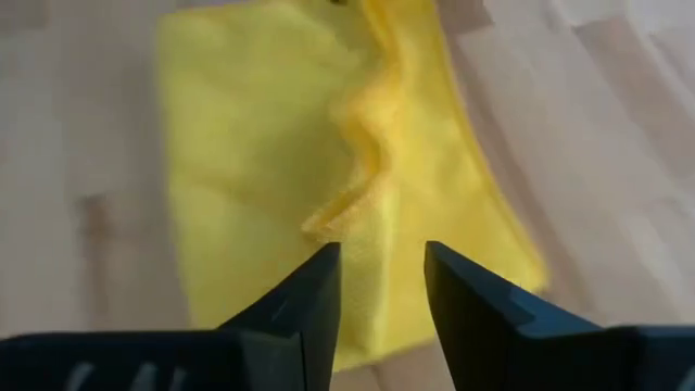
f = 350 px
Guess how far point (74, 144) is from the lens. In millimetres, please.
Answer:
~191 mm
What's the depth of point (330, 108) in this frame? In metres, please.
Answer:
~0.197 m
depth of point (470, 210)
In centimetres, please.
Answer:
~18.4 cm
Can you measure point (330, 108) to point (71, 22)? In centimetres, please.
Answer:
~17.4 cm
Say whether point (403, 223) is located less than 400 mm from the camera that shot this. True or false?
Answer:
true
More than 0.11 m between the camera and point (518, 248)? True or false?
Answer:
true
